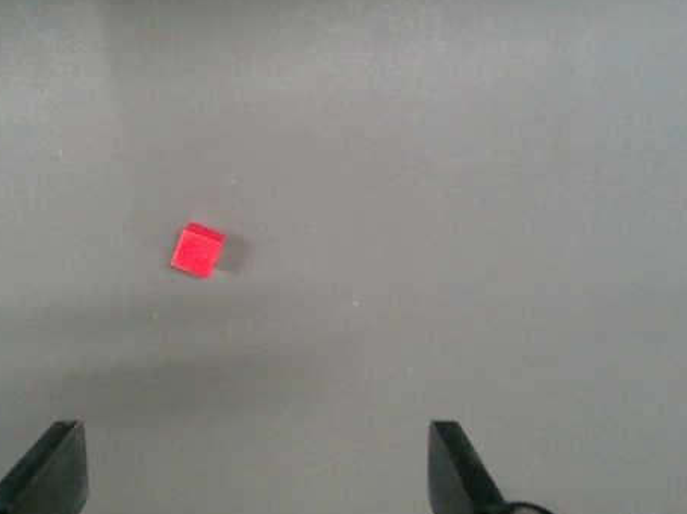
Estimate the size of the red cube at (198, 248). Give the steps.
True size ≈ 4.3 cm
Endpoints: (189, 273), (207, 228)
Apparent size = √((207 - 189)² + (273 - 228)²) = 48 px
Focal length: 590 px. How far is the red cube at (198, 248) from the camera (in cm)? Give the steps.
Distance from the camera = focal length · true size / apparent size = 590 · 4.3 / 48 = 52.9 cm
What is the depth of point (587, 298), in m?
0.558
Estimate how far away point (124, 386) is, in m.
0.577
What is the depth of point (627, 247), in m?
0.548
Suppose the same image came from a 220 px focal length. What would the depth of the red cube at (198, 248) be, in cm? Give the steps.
Distance from the camera = focal length · true size / apparent size = 220 · 4.3 / 48 = 19.7 cm
